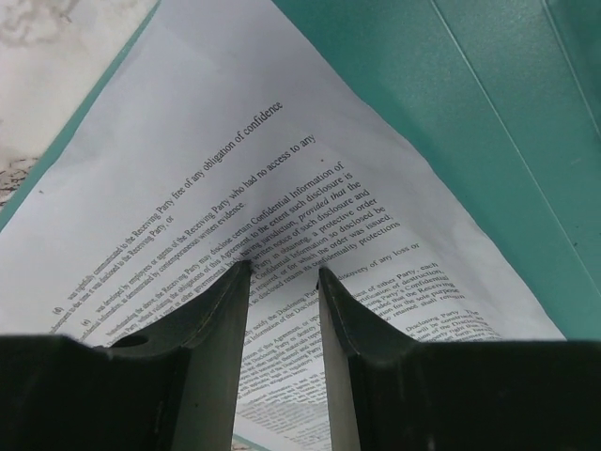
Depth reading at the spot at (522, 126)? Answer: Around 11.2 centimetres
For the spot at (275, 262) and the spot at (293, 164), whose distance to the camera is larger? Answer: The spot at (275, 262)
Check: the spot at (276, 81) nearer than 17 centimetres to camera? Answer: Yes
The spot at (260, 347) or the spot at (493, 100), which one's closer? Answer: The spot at (493, 100)
distance from camera to the spot at (369, 16)? Answer: Around 9.6 centimetres
